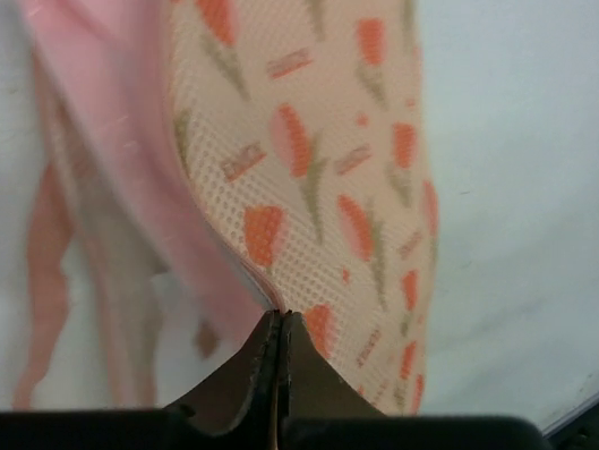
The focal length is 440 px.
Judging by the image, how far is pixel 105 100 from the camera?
175 mm

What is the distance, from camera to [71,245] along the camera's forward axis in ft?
0.689

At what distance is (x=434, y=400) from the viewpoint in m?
0.351

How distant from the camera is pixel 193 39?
176mm

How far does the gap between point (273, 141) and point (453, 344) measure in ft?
0.795

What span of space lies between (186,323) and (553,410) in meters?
0.413

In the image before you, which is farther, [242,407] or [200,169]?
[200,169]

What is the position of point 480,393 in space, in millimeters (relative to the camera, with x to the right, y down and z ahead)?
(161, 150, 379)

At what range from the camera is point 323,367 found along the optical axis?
0.095 meters

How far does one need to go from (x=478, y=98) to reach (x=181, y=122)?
0.769 feet

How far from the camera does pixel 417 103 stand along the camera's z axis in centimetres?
28.3

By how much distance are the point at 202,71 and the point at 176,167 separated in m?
0.039

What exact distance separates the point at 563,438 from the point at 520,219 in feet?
0.872

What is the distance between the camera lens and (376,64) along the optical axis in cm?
25.1

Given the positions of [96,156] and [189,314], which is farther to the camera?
[189,314]

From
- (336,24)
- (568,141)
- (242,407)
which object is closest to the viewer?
(242,407)

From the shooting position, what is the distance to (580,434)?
1.500 feet

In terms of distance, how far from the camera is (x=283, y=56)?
0.207 meters

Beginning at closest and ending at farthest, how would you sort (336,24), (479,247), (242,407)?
(242,407), (336,24), (479,247)

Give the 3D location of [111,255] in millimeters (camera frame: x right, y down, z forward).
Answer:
(-92, 15, 217)

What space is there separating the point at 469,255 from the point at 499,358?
114mm

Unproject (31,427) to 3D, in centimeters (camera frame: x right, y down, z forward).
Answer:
(-2.0, 1.5, 3.3)
